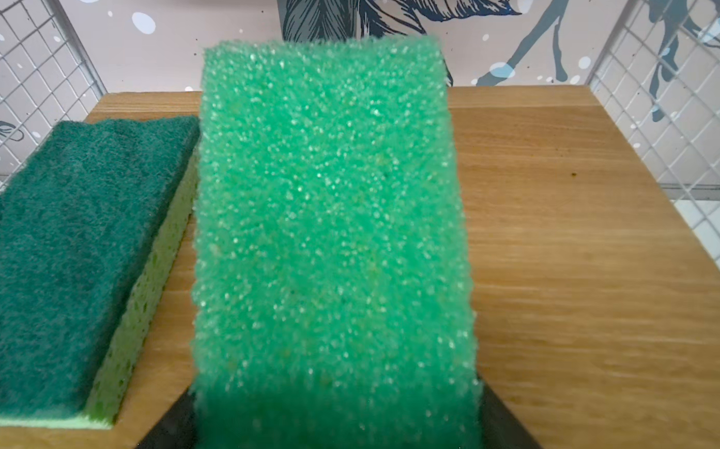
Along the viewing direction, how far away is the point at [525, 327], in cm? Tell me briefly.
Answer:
The camera is separated from the point at [525, 327] by 12.4 cm.
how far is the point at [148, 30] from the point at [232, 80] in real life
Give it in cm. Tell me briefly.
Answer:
The point at [232, 80] and the point at [148, 30] sit about 39.6 cm from each other.
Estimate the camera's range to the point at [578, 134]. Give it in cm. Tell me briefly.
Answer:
The point at [578, 134] is at a depth of 17.8 cm.
